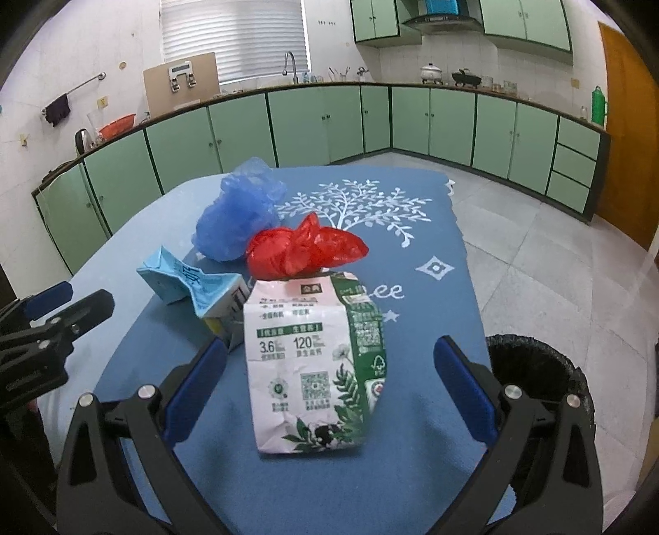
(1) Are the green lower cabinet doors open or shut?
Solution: The green lower cabinet doors are shut.
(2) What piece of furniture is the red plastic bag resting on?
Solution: The red plastic bag is on the table with the blue patterned cover.
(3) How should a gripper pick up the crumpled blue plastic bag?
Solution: Pinch a bunched fold and lift gently.
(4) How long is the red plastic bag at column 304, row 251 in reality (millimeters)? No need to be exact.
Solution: 83 mm
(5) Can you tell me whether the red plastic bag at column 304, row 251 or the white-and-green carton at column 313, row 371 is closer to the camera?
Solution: the white-and-green carton
